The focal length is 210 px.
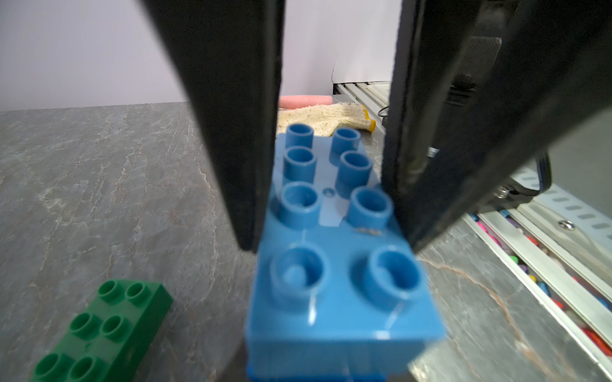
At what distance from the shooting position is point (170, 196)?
21.1 centimetres

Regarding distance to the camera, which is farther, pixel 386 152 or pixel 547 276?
pixel 547 276

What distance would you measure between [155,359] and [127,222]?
119mm

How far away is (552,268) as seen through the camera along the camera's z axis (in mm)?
155

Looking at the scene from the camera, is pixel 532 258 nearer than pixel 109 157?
Yes

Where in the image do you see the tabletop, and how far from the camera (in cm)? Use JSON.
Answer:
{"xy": [99, 198], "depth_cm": 20.9}

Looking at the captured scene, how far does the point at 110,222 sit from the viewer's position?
0.185 metres

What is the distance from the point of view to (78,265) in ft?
0.509

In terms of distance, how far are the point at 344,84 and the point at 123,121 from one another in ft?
1.459

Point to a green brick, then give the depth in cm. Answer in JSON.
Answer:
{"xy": [103, 330], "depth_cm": 10.2}

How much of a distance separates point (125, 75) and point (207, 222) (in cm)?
39.3

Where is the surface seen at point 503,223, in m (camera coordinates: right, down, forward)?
(0.170, 0.029, 0.188)

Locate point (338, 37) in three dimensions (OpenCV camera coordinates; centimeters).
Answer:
(6.6, -30.9, 46.9)

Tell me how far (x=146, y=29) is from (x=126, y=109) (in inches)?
5.34

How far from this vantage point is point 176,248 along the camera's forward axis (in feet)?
0.542

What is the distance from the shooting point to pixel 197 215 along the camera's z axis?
191mm

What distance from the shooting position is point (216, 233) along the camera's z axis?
0.176m

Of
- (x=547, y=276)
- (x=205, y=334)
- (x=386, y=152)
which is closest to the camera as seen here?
(x=386, y=152)

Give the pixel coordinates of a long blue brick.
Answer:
(334, 298)

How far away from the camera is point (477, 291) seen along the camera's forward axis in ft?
0.464
